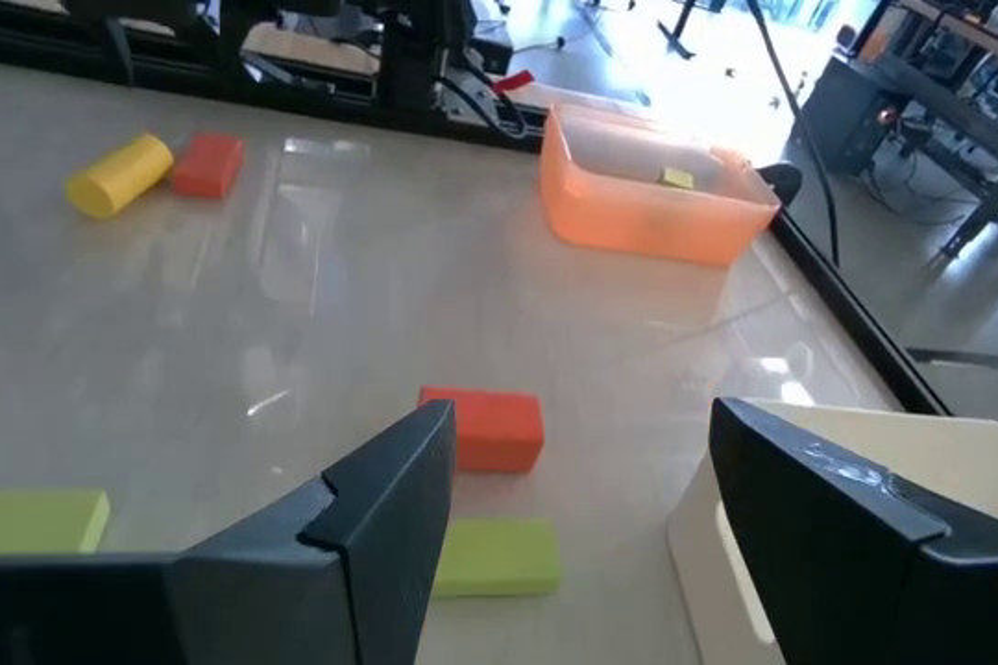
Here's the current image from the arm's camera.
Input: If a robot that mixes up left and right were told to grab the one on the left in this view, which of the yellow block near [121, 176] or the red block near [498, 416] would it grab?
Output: The red block.
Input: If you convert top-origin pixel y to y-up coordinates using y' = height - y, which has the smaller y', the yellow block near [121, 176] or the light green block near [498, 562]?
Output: The light green block.
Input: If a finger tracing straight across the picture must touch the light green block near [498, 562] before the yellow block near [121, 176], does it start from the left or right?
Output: Right.
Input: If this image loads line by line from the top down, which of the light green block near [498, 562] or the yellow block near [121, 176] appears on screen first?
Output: The yellow block.
